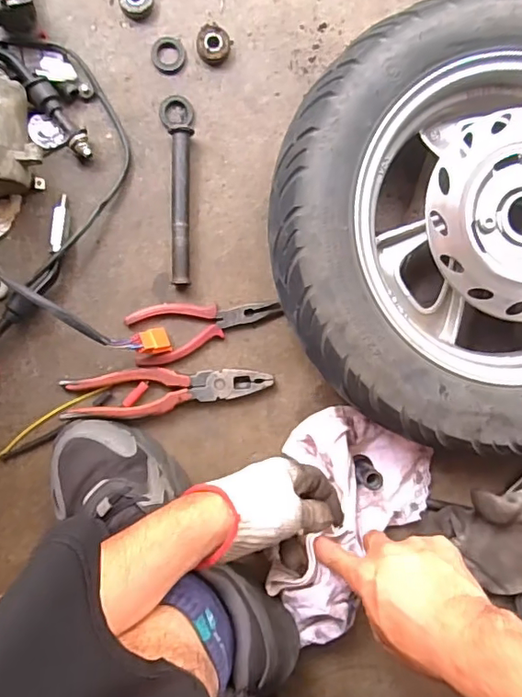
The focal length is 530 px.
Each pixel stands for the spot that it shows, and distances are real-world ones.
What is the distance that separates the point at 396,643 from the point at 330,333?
0.227 m

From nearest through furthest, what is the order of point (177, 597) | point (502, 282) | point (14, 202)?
point (177, 597)
point (502, 282)
point (14, 202)

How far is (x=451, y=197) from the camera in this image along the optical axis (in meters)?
0.415

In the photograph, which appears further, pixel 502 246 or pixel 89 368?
pixel 89 368

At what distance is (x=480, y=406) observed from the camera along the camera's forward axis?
431 mm

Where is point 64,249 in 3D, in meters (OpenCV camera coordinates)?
(-0.180, -0.091, 0.483)

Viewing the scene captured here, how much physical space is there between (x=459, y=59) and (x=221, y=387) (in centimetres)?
34.5

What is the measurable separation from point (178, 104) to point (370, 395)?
325 millimetres

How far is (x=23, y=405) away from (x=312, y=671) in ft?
1.274

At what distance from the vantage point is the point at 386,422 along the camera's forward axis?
44.4cm

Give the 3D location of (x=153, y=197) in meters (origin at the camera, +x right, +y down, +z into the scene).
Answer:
(-0.103, -0.144, 0.504)

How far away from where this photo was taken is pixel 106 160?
499 mm

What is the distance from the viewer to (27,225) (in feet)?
1.625

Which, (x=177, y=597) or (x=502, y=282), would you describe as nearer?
(x=177, y=597)

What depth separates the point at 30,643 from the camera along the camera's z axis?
0.534ft

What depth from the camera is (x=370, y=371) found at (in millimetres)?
424

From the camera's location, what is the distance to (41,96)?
0.470 meters

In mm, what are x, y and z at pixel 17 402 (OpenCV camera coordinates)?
(-230, 51, 498)

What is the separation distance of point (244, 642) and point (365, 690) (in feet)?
0.701

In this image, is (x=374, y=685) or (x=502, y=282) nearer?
(x=502, y=282)

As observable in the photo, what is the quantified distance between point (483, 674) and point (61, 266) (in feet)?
1.481

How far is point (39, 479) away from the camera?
50.1cm

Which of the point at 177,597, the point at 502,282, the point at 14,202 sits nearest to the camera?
the point at 177,597
